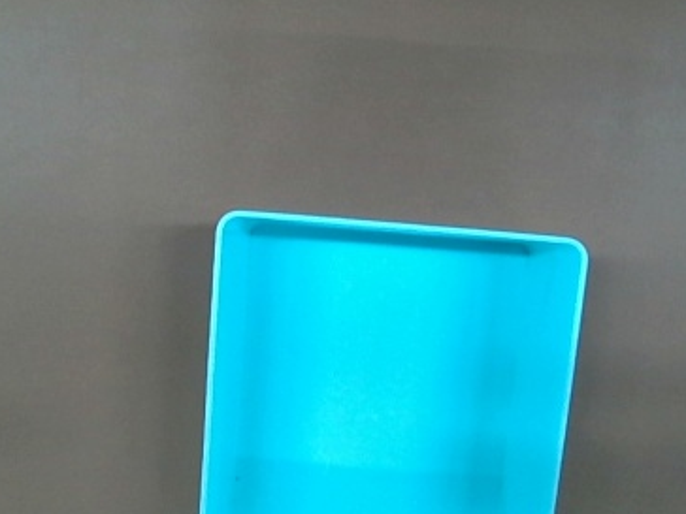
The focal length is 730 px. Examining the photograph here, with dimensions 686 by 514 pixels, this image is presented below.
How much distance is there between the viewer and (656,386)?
1.931 feet

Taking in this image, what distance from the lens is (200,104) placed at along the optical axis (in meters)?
0.567

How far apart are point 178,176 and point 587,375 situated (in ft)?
1.186

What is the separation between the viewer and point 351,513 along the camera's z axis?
592 mm

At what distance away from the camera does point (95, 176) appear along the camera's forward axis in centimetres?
57.0

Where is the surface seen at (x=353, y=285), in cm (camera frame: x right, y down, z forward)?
(0.8, 2.3, 57.9)

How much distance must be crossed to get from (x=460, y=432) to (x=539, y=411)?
0.269 feet

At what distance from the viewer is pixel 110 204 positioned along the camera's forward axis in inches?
22.52

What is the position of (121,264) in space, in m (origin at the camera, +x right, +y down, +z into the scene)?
(-0.177, 0.006, 0.576)

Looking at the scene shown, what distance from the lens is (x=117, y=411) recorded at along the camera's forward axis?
1.919 ft

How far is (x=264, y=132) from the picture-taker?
569 mm

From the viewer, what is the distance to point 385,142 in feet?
1.874

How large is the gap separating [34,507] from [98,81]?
35.4 centimetres

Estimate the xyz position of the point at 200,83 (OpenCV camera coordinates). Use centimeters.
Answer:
(-11.0, -13.4, 56.6)

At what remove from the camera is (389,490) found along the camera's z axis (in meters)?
0.591

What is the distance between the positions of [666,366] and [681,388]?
2.3 centimetres

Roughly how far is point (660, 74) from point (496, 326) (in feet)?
0.753

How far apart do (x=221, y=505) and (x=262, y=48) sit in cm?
35.1
